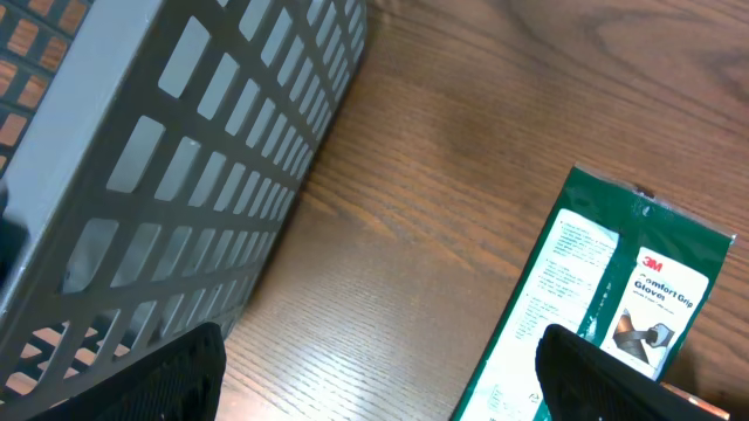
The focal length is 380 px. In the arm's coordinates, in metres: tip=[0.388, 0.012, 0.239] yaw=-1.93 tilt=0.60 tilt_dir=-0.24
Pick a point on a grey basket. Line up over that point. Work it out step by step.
Grey basket: at (165, 152)
Where the gripper would land: (397, 288)
Gap right in the picture ≈ -0.077 m
Gap up in the picture ≈ 0.059 m
Picture right, in the arm's axes = (cos(yaw), sin(yaw)) = (cos(-1.93), sin(-1.93)) = (-0.352, -0.936)
Picture up, in the arm's axes = (-sin(yaw), cos(yaw)) = (0.936, -0.352)
Move = gap right × picture right + gap up × picture up = -0.077 × (-0.352, -0.936) + 0.059 × (0.936, -0.352) = (0.082, 0.051) m
Target = tip + move = (0.388, 0.012) + (0.082, 0.051) = (0.470, 0.063) m
Distance to move = √(0.082² + 0.051²) = 0.097 m
Lined up to begin with (within 0.02 m)? 0.097 ≥ 0.02, so no
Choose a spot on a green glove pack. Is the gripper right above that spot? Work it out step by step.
Green glove pack: at (627, 256)
Where the gripper would land: (397, 288)
Gap right in the picture ≈ 0.190 m
Gap up in the picture ≈ 0.028 m
Picture right, in the arm's axes = (cos(yaw), sin(yaw)) = (cos(-1.93), sin(-1.93)) = (-0.352, -0.936)
Picture up, in the arm's axes = (-sin(yaw), cos(yaw)) = (0.936, -0.352)
Move = gap right × picture right + gap up × picture up = 0.190 × (-0.352, -0.936) + 0.028 × (0.936, -0.352) = (-0.041, -0.188) m
Target = tip + move = (0.388, 0.012) + (-0.041, -0.188) = (0.347, -0.176) m
Distance to move = √((-0.041)² + (-0.188)²) = 0.192 m
Lined up (within 0.02 m)? 0.192 ≥ 0.02, so no
